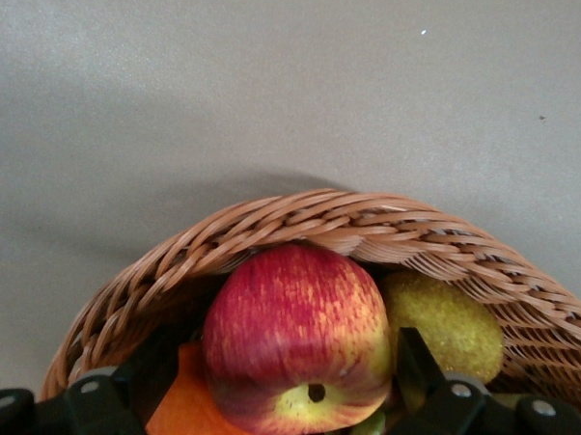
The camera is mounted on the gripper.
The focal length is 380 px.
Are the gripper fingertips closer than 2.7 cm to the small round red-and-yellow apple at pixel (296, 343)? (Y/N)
N
